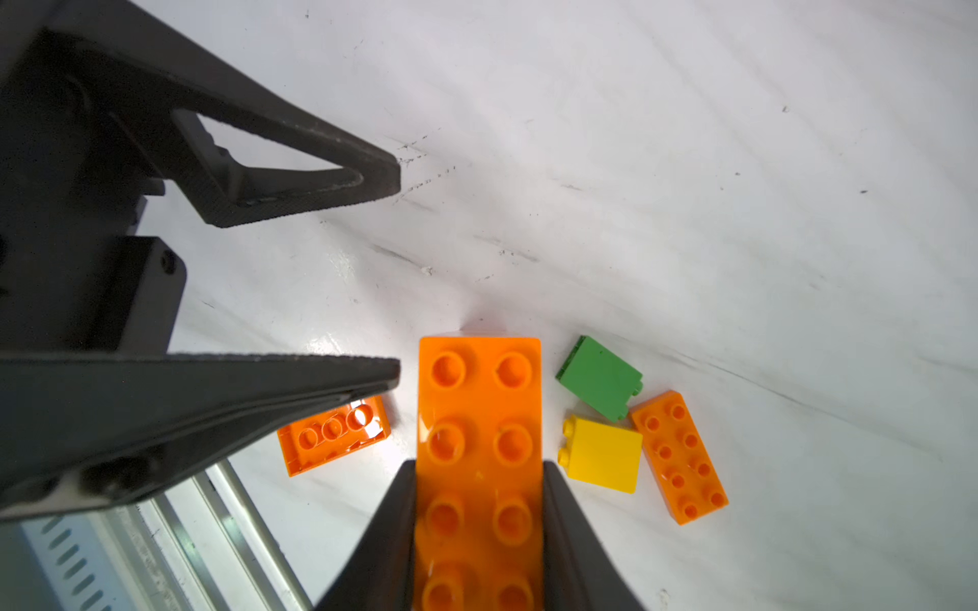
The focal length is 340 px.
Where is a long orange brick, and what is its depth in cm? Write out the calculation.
Pixel: (479, 401)
Opposite edges: (416, 474), (542, 474)
Apparent span = 542 - 416 = 126 px
Physical span: about 3.0 cm
Distance from the camera = focal length * physical span / apparent span = 340 * 3.0 / 126 = 8.1 cm
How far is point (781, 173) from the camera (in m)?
0.22
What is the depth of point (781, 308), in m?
0.21
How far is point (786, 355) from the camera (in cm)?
21.2
